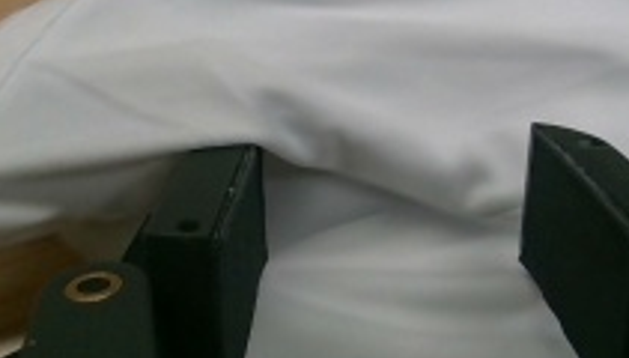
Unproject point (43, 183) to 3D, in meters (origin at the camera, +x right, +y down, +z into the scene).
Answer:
(-0.038, 0.001, 0.094)

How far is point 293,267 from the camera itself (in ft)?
0.326

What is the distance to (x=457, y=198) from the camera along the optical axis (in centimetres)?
10.8

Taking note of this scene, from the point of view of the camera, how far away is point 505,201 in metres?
0.106

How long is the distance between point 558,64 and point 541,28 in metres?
0.010

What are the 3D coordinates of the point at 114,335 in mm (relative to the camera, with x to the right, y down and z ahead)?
(-19, 15, 64)

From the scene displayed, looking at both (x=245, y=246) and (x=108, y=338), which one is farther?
(x=245, y=246)

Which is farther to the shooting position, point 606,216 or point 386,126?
point 386,126

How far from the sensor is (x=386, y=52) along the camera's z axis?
4.96 inches

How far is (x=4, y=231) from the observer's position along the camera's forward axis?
94mm

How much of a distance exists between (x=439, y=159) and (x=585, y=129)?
1.38 inches

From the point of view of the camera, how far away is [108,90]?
0.099 m

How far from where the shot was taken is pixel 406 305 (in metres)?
0.097

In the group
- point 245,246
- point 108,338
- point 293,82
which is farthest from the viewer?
point 293,82

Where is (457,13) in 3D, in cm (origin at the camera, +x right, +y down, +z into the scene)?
(3.1, -3.6, 13.9)

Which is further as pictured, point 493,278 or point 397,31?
point 397,31

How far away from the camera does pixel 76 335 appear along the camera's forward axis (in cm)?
6.4

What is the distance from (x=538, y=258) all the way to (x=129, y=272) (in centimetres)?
5.6

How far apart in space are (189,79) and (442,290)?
0.170 feet

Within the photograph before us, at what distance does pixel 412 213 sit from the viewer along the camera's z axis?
0.109m

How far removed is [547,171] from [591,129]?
0.040m

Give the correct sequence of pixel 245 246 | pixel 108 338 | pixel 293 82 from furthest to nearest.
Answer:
pixel 293 82, pixel 245 246, pixel 108 338
